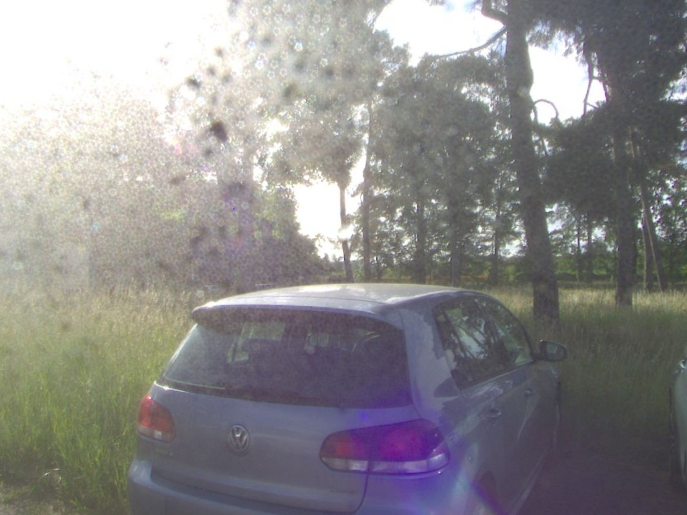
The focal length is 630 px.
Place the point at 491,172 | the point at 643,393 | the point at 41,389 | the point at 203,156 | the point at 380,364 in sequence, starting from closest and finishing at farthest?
the point at 380,364, the point at 41,389, the point at 643,393, the point at 203,156, the point at 491,172

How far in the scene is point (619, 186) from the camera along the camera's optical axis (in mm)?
7380

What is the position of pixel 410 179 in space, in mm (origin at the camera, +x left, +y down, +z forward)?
(-5657, -6557, 56074)

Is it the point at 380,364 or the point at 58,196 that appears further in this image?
the point at 58,196

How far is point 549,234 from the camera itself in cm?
1247

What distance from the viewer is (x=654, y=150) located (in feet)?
28.0

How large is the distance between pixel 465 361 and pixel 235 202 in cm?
1886

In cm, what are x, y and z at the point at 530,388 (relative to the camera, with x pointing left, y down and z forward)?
(-111, 76, 387)

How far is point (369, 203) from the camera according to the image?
49.6 metres

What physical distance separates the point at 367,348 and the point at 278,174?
19937mm

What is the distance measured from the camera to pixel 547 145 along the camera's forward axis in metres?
10.9

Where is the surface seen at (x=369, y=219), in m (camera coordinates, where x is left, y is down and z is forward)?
(-1.92, -2.78, 49.35)

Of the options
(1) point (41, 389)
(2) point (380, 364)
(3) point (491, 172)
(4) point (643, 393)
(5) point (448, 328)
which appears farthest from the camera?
(3) point (491, 172)

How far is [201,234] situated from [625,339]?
1503 centimetres

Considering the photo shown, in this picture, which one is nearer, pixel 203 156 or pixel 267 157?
pixel 203 156

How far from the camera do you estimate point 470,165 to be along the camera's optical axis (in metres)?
46.8

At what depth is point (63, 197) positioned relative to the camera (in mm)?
27156

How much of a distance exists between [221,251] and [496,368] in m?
22.0

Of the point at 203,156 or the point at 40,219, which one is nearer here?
the point at 203,156

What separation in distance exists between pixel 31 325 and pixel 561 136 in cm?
909

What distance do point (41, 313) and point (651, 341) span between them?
988 cm

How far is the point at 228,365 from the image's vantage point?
10.1ft

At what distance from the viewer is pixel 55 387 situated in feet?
18.0
